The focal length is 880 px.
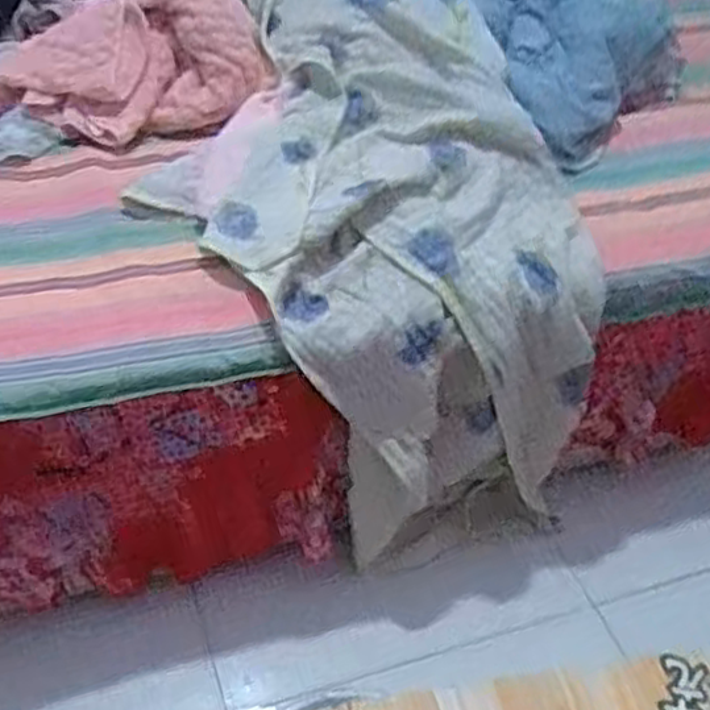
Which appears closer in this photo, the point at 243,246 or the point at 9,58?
the point at 243,246

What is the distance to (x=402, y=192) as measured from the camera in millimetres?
1193

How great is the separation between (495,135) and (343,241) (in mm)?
286

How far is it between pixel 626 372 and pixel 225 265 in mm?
644

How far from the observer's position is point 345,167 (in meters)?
1.211

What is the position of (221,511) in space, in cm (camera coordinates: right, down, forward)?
(-19.0, 22.4, 123.9)

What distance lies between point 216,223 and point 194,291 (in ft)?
0.329

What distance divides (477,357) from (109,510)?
537 millimetres

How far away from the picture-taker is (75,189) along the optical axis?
4.094ft

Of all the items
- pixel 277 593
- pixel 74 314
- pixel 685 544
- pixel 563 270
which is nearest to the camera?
pixel 74 314

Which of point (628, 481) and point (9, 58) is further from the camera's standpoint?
point (628, 481)

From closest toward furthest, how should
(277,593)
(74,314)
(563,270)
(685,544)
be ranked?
(74,314), (563,270), (277,593), (685,544)

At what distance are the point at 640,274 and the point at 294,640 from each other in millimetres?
734

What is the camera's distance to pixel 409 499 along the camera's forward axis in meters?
1.283

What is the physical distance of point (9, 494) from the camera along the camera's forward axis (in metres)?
1.093

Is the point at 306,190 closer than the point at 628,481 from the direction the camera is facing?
Yes

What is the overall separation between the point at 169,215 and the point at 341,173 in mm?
241

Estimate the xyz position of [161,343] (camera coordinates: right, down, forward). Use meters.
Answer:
(-0.238, -0.014, 1.067)

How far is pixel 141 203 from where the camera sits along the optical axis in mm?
1203

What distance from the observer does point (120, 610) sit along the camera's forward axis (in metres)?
1.266

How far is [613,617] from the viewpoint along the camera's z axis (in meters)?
1.407

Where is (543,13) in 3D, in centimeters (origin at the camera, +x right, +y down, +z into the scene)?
(30.7, -55.6, 146.7)

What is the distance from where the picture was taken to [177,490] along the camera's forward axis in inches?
46.83
